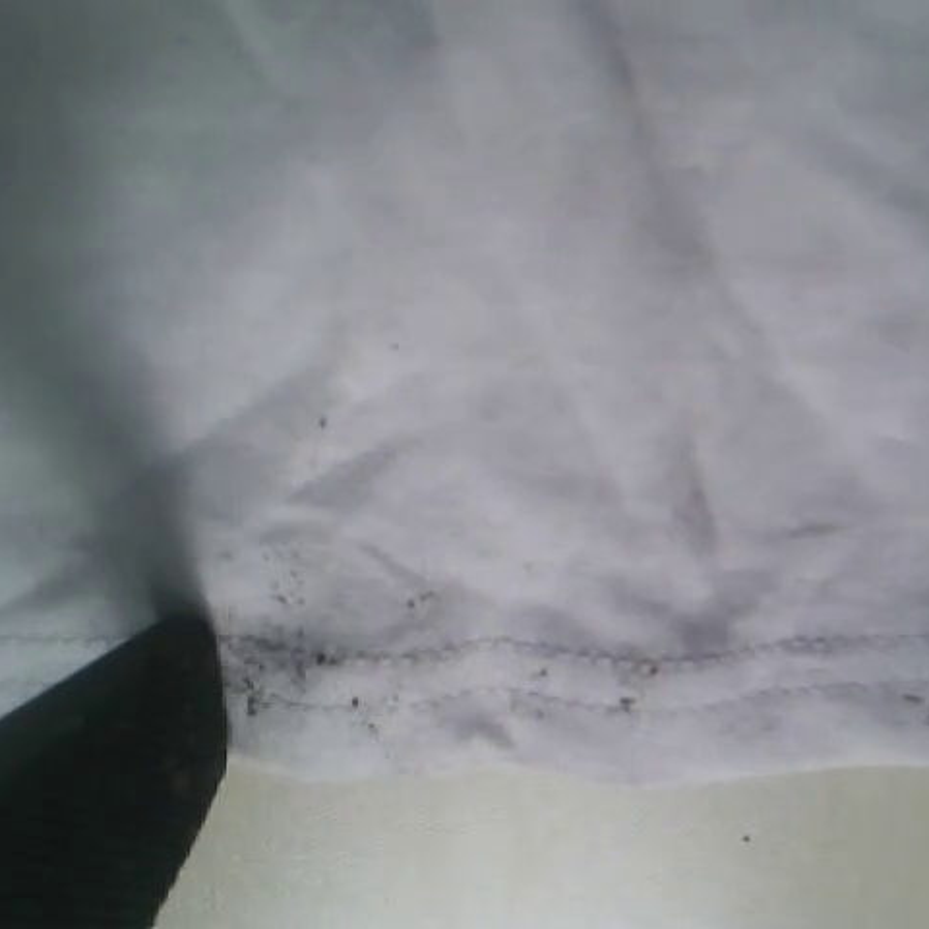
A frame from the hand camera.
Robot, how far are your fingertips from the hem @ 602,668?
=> 0.4 centimeters
